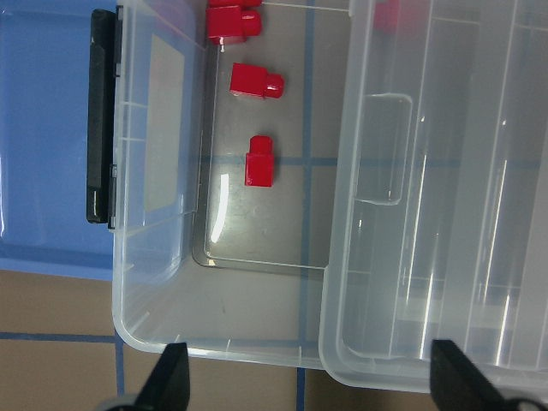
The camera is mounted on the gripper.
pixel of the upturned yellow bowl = not found
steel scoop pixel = no steel scoop visible
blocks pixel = column 259, row 162
